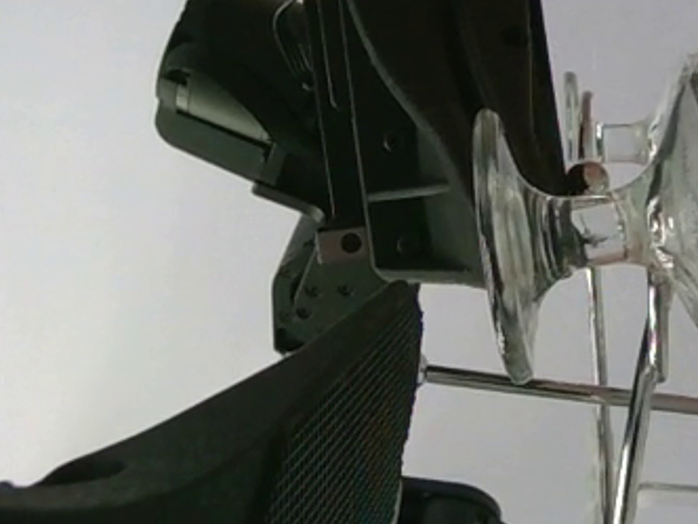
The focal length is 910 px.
Ranking the surface at column 457, row 461 and the surface at column 387, row 350 by depth, the farther comes out as the surface at column 457, row 461.
Along the camera's viewing axis, the surface at column 480, row 472 is 0.975 metres out.
From the lens, the surface at column 221, row 72 is about 0.351 metres away.
The distance between the lens and the surface at column 198, row 167 is 0.980 metres.
A string stretched from the surface at column 198, row 167 to the surface at column 480, row 472 would measure 0.429 metres.
The z-distance from the camera to the surface at column 238, row 367 is 1.018 metres.
The surface at column 116, row 167 appears at a camera distance of 1.002 metres.
